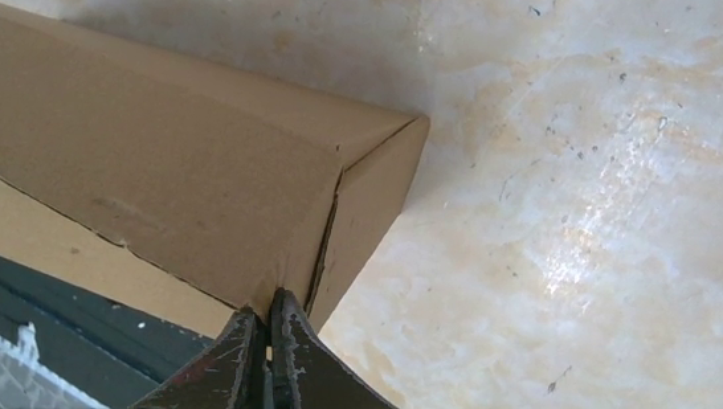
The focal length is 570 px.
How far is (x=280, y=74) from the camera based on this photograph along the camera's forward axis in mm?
346

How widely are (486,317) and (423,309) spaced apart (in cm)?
3.8

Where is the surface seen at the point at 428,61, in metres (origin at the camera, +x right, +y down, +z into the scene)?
(0.035, -0.078, 0.324)

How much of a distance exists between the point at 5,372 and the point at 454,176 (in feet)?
1.415

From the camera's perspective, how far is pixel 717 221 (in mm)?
313

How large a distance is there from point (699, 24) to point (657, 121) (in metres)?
0.047

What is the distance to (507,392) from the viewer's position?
14.44 inches

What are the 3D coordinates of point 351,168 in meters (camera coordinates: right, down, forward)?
(-0.004, -0.011, 0.179)

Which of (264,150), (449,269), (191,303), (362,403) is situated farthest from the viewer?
(449,269)

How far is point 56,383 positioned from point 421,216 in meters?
0.351

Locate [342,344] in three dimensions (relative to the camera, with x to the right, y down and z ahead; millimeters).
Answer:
(-14, 95, 387)

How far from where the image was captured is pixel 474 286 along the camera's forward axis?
353mm

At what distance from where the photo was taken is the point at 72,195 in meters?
0.134

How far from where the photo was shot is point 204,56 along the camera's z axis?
35.4cm

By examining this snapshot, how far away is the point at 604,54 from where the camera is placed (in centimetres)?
30.4

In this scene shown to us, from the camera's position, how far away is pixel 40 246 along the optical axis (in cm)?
19.5

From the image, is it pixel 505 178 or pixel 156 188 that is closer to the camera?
pixel 156 188

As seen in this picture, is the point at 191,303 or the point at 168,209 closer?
the point at 168,209

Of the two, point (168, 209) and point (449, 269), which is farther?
point (449, 269)

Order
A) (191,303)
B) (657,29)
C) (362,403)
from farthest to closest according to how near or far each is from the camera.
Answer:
(657,29)
(191,303)
(362,403)

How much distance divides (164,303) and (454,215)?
0.200 metres

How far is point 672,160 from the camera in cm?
31.0

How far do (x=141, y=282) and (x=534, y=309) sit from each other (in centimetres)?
24.0
